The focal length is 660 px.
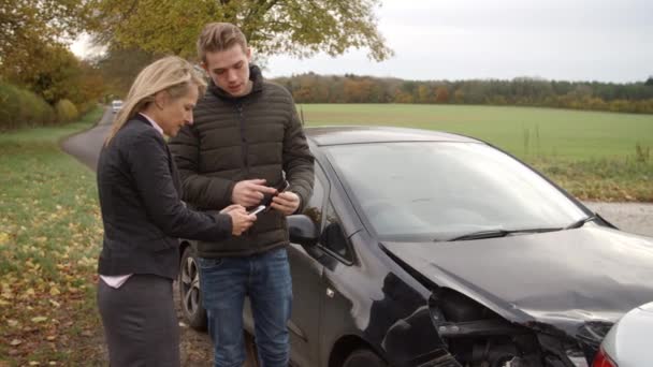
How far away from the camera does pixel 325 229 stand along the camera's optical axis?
3.47m

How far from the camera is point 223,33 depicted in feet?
9.66

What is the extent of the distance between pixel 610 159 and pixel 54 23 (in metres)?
18.6

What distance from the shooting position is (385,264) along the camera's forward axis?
3.02 meters

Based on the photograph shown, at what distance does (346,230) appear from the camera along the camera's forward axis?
3320mm

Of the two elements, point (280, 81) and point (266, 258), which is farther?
point (280, 81)

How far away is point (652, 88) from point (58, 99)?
39.9 m

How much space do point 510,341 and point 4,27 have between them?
23.1 metres

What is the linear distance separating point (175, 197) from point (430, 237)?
55.6 inches

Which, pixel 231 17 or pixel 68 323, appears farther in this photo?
pixel 231 17

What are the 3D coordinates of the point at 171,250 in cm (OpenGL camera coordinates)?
(-58, -25, -246)

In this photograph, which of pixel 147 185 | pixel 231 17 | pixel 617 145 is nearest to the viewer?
pixel 147 185

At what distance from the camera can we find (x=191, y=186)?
3.01m

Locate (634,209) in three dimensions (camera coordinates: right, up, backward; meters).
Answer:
(5.32, -0.45, -11.43)

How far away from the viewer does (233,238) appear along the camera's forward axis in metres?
3.07

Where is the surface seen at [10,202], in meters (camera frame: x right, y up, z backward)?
(-5.10, -0.30, -10.66)

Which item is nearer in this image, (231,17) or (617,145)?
(231,17)

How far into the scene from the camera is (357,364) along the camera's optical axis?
301cm

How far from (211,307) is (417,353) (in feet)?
3.38

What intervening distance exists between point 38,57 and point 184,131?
22.6 metres

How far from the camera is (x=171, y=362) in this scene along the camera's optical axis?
2.44 metres

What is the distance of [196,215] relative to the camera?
246 centimetres

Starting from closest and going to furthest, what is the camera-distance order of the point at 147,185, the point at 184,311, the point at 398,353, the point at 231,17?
the point at 147,185, the point at 398,353, the point at 184,311, the point at 231,17
